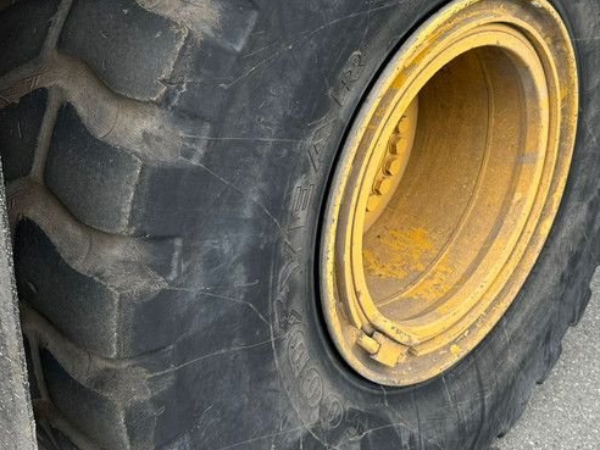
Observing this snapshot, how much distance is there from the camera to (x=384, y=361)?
1878 millimetres

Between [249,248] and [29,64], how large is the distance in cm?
42

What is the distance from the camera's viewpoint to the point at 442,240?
2234mm

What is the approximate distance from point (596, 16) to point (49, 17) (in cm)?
124

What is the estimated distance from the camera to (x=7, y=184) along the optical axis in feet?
4.58

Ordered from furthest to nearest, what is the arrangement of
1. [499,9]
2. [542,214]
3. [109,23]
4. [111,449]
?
[542,214] > [499,9] > [111,449] > [109,23]

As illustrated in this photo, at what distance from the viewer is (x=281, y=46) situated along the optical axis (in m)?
1.35

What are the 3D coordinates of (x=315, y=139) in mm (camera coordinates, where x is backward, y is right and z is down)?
(-1483, 24, -134)

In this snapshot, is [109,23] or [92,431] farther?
[92,431]

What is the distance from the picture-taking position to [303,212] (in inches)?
60.2

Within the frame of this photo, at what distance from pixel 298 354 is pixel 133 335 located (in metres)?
0.38

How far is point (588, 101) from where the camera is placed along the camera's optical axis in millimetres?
2147

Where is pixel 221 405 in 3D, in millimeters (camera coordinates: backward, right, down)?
(-1550, -125, 286)

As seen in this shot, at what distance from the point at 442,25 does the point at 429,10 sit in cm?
4

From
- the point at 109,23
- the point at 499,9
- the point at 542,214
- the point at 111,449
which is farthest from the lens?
the point at 542,214

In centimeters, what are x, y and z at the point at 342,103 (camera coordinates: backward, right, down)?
(-150, 7, -19)

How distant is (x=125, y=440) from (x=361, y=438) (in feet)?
1.85

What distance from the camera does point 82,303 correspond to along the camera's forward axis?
136cm

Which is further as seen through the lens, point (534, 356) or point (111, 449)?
point (534, 356)

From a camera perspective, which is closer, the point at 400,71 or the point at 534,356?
the point at 400,71

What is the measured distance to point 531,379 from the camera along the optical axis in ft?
7.71

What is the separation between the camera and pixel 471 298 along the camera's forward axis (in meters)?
2.09

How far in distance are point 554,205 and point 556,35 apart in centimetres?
43
